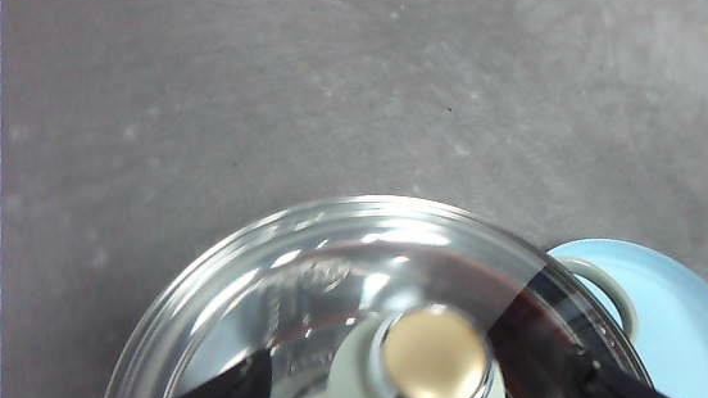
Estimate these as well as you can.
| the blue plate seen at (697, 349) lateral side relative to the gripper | right |
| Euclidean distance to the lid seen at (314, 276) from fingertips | 7 inches |
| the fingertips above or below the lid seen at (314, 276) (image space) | below |
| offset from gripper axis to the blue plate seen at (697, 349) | right 8 inches; down 6 inches |
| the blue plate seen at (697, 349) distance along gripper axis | 11 inches |
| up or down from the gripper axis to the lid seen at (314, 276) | down |
